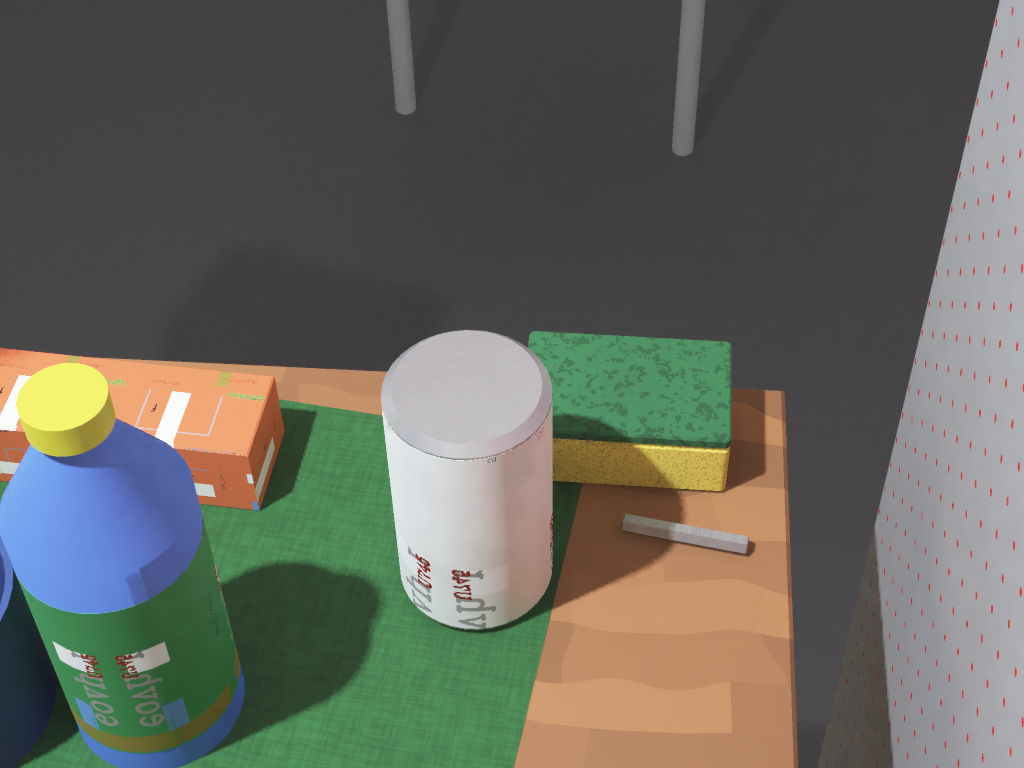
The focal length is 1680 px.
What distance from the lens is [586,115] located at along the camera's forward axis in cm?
226.2

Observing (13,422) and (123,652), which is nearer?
(123,652)

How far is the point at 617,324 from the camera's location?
2.00m

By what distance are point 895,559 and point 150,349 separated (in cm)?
132.6

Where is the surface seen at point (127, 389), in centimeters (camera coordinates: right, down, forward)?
(-17.3, 0.2, 75.5)

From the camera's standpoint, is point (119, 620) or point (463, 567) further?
point (463, 567)

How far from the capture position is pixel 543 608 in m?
0.72

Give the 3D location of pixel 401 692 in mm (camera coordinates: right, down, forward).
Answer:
(-46, 127, 694)

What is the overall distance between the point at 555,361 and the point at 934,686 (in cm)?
21.7

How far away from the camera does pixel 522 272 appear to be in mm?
2064

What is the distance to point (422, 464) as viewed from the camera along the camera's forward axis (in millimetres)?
633

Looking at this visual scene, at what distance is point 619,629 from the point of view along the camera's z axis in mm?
713

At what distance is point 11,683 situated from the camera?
649mm

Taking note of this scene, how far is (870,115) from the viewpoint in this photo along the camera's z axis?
88.67 inches

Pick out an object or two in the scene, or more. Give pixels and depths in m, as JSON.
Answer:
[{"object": "sponge", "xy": [639, 409], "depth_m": 0.745}, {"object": "can", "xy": [471, 476], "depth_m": 0.632}]

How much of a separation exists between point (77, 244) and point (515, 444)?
1.59 m

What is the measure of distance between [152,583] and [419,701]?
0.15m

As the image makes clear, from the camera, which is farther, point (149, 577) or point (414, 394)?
point (414, 394)
